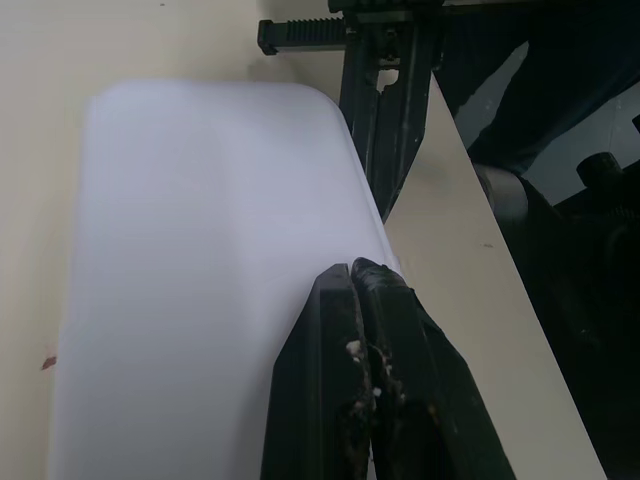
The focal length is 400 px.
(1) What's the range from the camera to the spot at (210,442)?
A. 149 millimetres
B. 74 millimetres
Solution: B
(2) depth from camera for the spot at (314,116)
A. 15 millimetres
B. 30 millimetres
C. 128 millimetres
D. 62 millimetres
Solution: C
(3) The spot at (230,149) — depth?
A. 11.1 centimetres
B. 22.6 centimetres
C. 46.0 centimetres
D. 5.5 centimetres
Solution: A
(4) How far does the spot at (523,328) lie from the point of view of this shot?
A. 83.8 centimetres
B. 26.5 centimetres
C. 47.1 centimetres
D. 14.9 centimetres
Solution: D
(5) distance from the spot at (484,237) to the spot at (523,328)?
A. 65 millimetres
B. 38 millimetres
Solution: B
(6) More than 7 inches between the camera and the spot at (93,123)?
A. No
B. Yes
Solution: A
